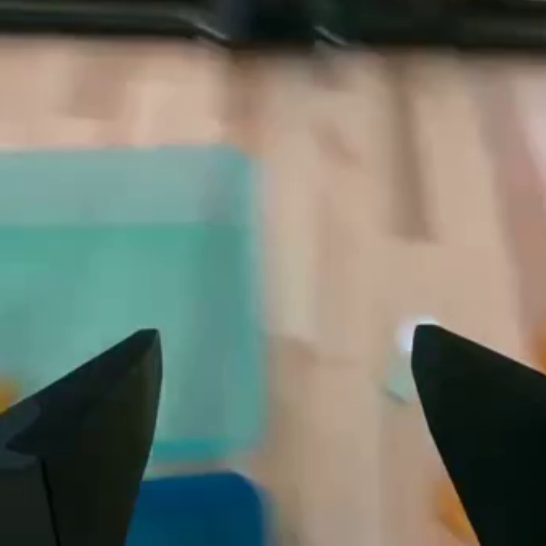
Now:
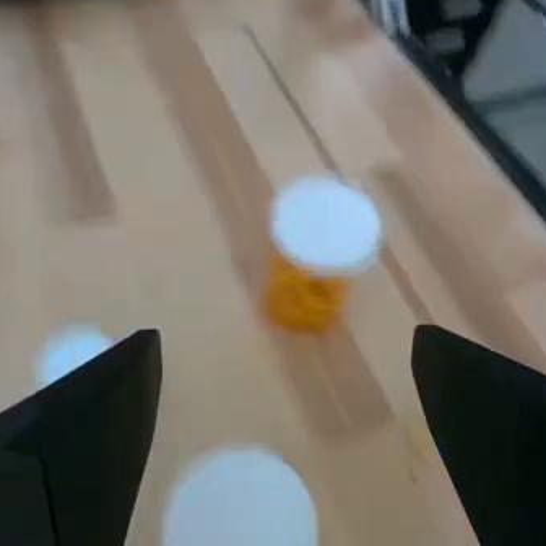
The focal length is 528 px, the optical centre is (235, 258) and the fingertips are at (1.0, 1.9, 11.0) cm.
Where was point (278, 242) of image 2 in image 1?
out of view
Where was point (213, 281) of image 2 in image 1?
[496, 318]
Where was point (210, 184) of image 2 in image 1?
[512, 245]
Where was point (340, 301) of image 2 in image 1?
out of view
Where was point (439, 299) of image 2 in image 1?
out of view
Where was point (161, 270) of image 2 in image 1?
[460, 296]
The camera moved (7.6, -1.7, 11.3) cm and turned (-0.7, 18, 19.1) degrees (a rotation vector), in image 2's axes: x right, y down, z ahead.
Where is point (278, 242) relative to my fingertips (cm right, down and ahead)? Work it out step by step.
In image 1: out of view, so can't triangulate
Estimated depth ≈ 21.0 cm
Right of the camera = (x - centre x) × depth / focal length = (278 - 235) × 21.0 / 528 = 1.7 cm
Down from the camera = (y - centre y) × depth / focal length = (242 - 258) × 21.0 / 528 = -0.6 cm
Offset = (right, down, depth) - fingertips = (1.7, -0.6, 21.0) - (1.0, 1.9, 11.0) = (0.7, -2.5, 10.0) cm
Between the fingers? no
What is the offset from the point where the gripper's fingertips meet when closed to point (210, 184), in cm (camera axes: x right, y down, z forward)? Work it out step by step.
In image 1: (512, 245)
Lens distortion: small
Without the rotation = (512, 245) rotated by (0.7, -18, -19.1) degrees = (310, 185)
Disparity in x = 310 - 210 = 100 px
Pixels from centre = 310 - 235 = 75 px
Depth = (focal length × move right - pixels from centre × move ahead) / disparity = (528 × 7.6 - 75 × 11.3) / 100 = (4012.8 - 847.5) / 100 = 3165.3 / 100 = 31.7 cm
Right of the camera = (x - centre x) × depth / focal length = (210 - 235) × 31.7 / 528 = -1.5 cm
Down from the camera = (y - centre y) × depth / focal length = (184 - 258) × 31.7 / 528 = -4.4 cm
Offset = (right, down, depth) - fingertips = (-1.5, -4.4, 31.7) - (1.0, 1.9, 11.0) = (-2.5, -6.3, 20.7) cm
Between the fingers? no
